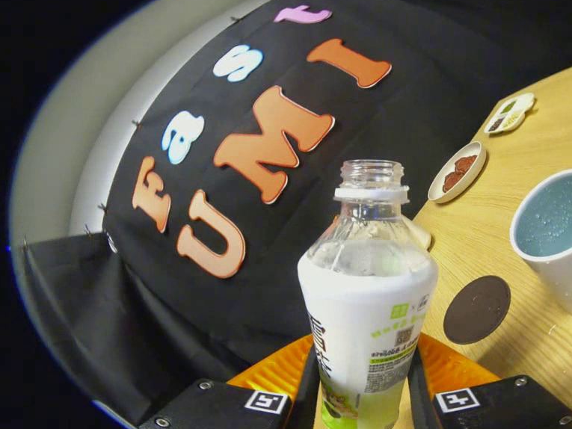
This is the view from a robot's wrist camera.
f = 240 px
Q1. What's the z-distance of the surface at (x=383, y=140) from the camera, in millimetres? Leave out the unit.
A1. 645

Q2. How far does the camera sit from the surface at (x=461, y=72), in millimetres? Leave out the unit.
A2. 536

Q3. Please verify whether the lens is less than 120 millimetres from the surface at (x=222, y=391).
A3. yes

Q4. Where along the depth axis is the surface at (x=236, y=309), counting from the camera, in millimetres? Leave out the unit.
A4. 863

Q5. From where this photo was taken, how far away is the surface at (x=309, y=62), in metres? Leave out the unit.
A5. 0.699

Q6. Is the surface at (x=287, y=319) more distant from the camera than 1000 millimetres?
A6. no

